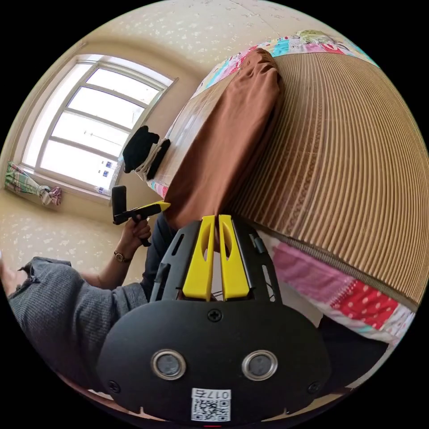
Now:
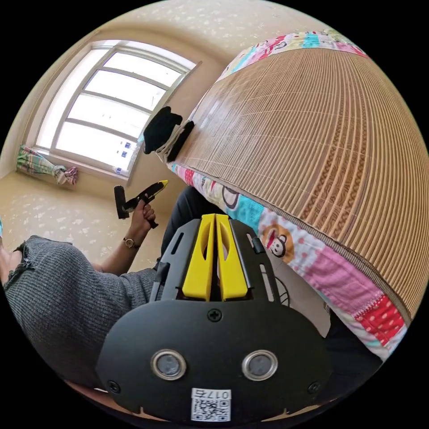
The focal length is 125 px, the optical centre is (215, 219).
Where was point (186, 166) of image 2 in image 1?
[163, 183]
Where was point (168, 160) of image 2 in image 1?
[148, 178]
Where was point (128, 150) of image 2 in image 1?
[110, 169]
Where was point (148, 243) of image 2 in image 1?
[135, 261]
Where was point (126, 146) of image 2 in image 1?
[107, 165]
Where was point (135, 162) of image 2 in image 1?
[116, 181]
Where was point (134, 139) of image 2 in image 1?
[114, 158]
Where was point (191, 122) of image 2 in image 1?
[168, 140]
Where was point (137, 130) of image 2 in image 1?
[117, 149]
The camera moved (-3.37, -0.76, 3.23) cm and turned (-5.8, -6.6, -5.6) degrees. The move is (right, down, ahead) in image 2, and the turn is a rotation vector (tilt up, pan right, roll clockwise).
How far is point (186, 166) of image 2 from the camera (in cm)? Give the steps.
Same point in image 1: (163, 183)
Lens distortion: small
With the camera's turn undone = (163, 183) rotated by (5.8, 6.6, 5.6) degrees = (182, 166)
Disparity in x = 182 - 186 = -4 px, too small to triangulate
Depth ≈ 56.9 cm
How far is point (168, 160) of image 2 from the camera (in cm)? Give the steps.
Same point in image 1: (148, 178)
Lens distortion: too large to triangulate
Depth ≈ 85.5 cm
